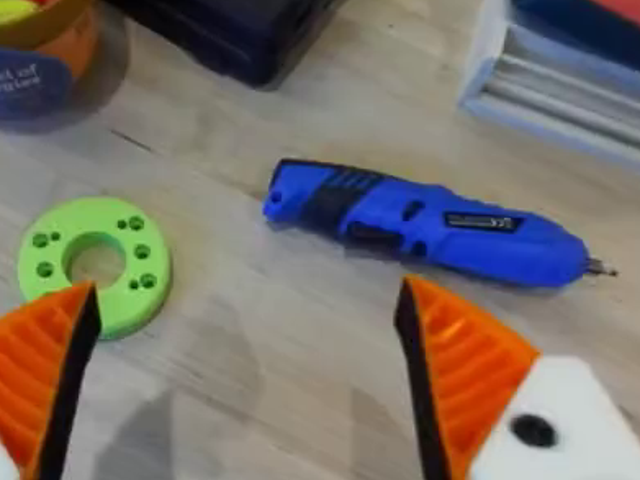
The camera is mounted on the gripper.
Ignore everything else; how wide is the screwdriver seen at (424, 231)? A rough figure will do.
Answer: 0.05 meters.
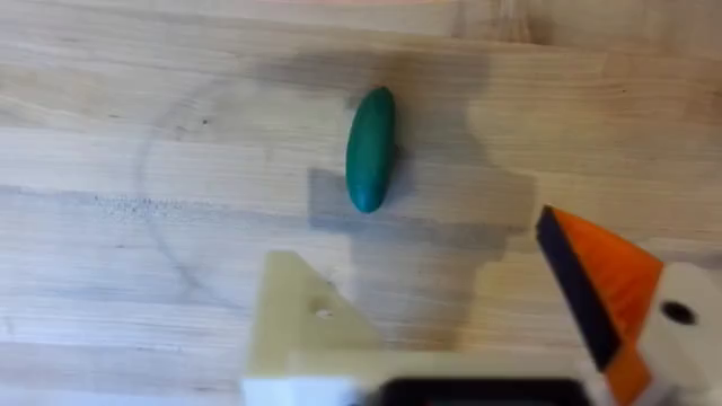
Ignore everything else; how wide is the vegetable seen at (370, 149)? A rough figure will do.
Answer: 0.04 meters.
